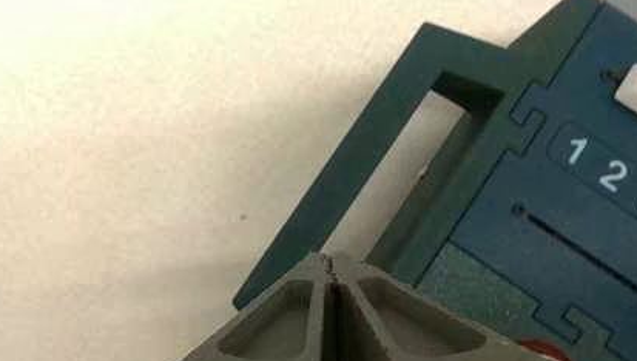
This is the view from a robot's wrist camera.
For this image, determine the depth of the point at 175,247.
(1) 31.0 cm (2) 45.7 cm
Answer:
1
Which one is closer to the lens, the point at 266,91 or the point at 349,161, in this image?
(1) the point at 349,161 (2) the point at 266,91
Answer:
1
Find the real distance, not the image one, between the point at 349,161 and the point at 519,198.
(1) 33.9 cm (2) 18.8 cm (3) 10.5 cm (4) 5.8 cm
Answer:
4
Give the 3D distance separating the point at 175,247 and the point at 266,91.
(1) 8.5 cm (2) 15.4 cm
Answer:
1
